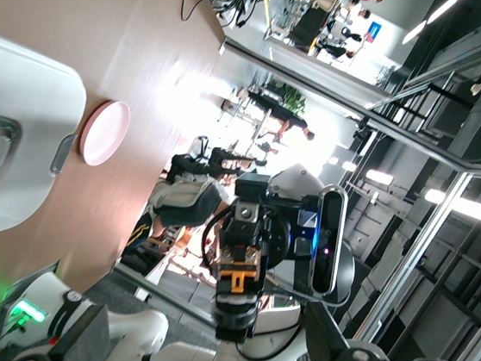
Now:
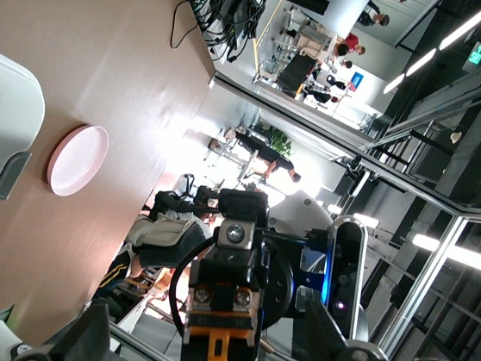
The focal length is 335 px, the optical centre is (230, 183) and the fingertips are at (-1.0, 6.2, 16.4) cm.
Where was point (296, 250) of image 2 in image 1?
[293, 212]
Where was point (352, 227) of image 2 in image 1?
[335, 195]
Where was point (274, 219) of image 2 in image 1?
[277, 186]
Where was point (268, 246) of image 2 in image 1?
[271, 212]
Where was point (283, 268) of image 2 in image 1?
[282, 226]
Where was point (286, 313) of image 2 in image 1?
[286, 256]
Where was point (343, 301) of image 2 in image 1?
[328, 248]
